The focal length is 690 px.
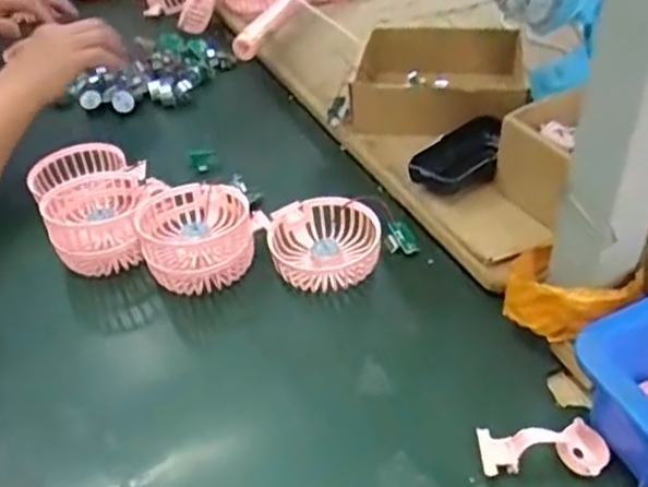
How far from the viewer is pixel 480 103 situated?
2.028 ft

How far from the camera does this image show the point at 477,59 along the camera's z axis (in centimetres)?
73.5

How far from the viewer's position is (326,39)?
0.800 metres

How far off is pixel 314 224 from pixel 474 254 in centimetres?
14.1

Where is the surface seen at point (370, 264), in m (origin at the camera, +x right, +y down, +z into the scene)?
(0.036, 0.017, 0.542)

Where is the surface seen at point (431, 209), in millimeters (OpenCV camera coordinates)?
(90, -29, 577)

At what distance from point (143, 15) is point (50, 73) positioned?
0.358m

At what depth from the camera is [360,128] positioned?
2.209ft

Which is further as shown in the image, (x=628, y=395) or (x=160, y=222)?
(x=160, y=222)

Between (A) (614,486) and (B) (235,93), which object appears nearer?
(A) (614,486)

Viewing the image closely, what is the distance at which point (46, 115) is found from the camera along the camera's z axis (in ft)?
2.571

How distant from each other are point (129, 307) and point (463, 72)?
16.96 inches

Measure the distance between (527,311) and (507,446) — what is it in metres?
0.092

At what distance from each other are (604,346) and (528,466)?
3.39 inches

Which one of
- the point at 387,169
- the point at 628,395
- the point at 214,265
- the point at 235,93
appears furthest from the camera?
the point at 235,93

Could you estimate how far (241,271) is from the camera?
0.557 meters

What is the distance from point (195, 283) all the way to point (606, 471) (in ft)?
1.042

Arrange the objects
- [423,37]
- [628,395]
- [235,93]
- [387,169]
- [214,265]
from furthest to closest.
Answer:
[235,93]
[423,37]
[387,169]
[214,265]
[628,395]

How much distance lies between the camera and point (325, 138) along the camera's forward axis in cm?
72.1

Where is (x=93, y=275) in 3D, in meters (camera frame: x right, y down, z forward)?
(-0.192, 0.027, 0.576)

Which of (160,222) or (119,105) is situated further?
(119,105)

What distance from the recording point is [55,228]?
1.830 ft

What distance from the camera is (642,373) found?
415 millimetres
